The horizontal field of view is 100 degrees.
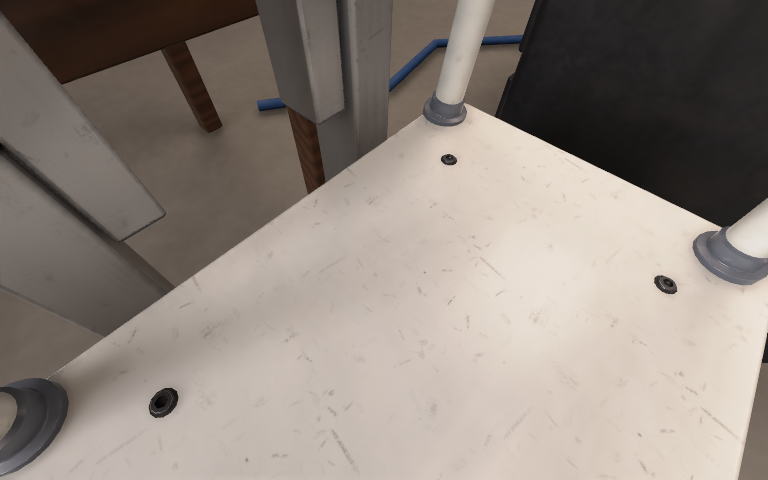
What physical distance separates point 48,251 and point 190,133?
1320 millimetres

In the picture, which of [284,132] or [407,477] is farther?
[284,132]

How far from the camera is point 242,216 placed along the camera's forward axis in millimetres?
1071

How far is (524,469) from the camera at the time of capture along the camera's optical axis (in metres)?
0.190

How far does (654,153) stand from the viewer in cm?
70.8

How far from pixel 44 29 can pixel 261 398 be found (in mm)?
474

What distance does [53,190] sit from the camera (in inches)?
8.12

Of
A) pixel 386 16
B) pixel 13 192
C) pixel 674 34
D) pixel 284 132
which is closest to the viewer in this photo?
pixel 13 192

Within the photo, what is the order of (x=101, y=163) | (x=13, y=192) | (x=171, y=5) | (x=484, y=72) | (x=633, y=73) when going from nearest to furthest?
1. (x=13, y=192)
2. (x=101, y=163)
3. (x=171, y=5)
4. (x=633, y=73)
5. (x=484, y=72)

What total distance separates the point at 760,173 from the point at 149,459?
98.3 cm

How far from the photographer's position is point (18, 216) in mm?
178

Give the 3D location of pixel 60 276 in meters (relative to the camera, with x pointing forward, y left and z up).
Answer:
(0.213, 0.213, -0.024)

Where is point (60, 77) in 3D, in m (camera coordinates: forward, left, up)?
(0.390, 0.391, 0.196)

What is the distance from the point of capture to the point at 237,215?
1073 mm

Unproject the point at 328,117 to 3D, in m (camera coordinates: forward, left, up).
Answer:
(0.335, 0.058, 0.127)

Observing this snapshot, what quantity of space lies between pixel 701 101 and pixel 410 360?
2.539 ft

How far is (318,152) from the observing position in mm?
807

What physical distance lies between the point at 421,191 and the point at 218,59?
181.0cm

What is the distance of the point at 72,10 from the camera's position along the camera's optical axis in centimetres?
36.6

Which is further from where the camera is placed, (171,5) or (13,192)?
(171,5)

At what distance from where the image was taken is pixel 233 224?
3.449ft

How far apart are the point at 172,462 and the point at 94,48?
48.2cm

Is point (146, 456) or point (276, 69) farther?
point (276, 69)
